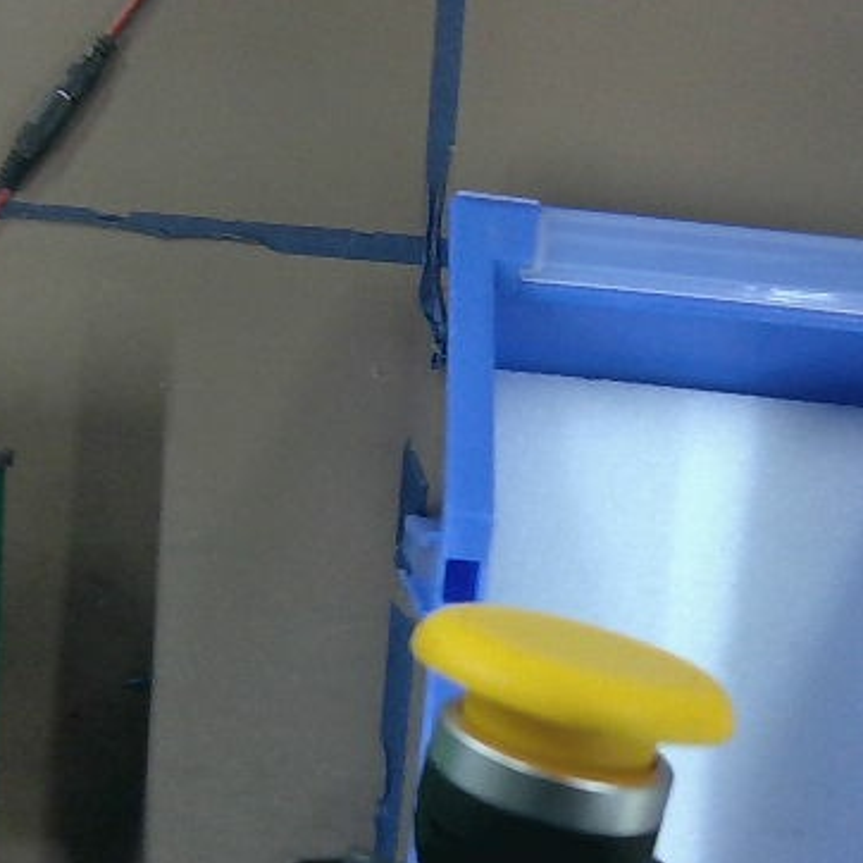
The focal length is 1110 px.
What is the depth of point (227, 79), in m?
0.380
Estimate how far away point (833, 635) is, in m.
0.372
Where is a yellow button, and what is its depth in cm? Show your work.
Pixel: (575, 699)
Endpoints: (415, 655), (715, 741)
Size in pixels = √((715 − 415)² + (741 − 655)²) = 312 px
Real size ≈ 4.1 cm
Distance = focal length × real size / size in pixels = 1110 × 4.1 / 312 = 14.6 cm
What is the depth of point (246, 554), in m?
0.392
